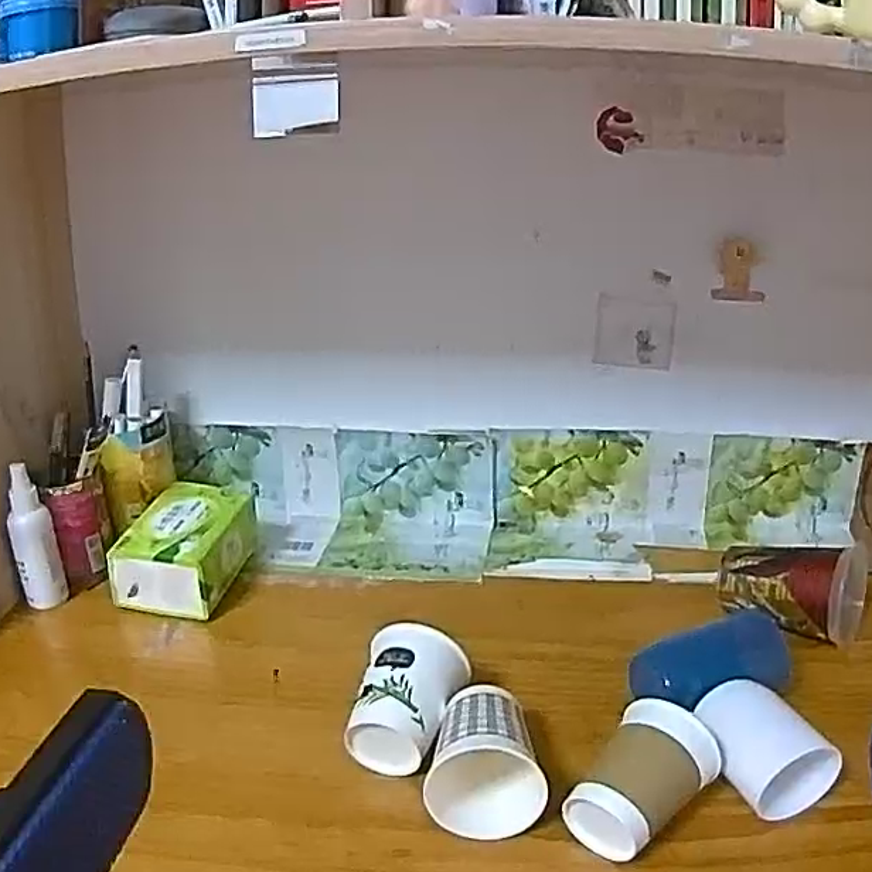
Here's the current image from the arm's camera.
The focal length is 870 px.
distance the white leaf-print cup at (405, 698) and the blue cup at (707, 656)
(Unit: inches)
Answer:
The blue cup at (707, 656) lies at a distance from the white leaf-print cup at (405, 698) of about 8.1 in.
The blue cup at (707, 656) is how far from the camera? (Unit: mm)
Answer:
The distance from the camera to the blue cup at (707, 656) is 572 mm.
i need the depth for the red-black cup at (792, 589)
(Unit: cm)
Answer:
The range from the camera to the red-black cup at (792, 589) is 65.1 cm.
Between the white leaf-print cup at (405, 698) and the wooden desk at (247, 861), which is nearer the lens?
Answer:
The nearer to the camera, of the wooden desk at (247, 861) and the white leaf-print cup at (405, 698), is the wooden desk.
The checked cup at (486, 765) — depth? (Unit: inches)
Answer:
The checked cup at (486, 765) has a depth from the camera of 18.9 in.
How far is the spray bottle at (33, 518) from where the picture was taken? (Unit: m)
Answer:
The z-distance from the camera to the spray bottle at (33, 518) is 0.671 m.
